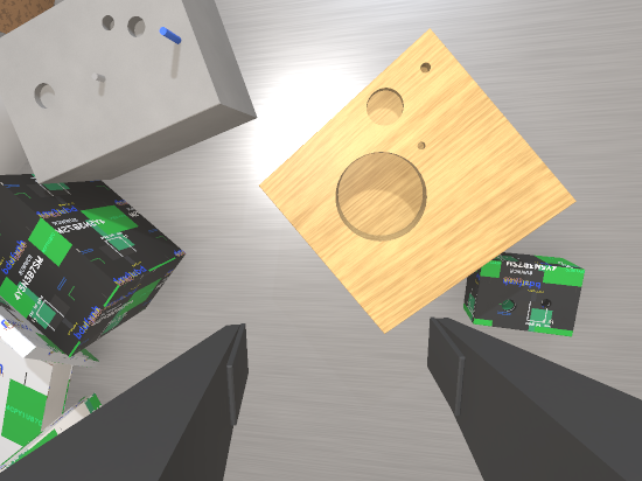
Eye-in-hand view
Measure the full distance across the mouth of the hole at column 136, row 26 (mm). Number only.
13
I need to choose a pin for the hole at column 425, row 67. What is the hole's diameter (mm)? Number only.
6
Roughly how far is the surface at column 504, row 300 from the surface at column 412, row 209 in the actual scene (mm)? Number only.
106
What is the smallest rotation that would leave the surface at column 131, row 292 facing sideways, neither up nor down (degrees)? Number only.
0
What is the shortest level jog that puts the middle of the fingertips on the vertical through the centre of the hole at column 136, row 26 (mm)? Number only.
205
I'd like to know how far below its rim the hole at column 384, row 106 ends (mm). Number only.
7
